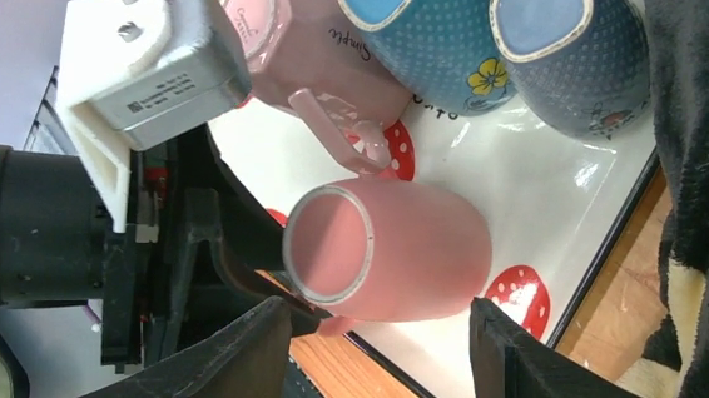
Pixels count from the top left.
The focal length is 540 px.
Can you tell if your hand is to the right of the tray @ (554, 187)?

No

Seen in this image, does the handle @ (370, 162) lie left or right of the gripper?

Left

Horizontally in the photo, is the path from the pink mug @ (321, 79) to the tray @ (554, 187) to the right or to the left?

Right

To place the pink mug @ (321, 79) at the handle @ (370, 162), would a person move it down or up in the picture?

Down

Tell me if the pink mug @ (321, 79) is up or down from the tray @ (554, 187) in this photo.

Up

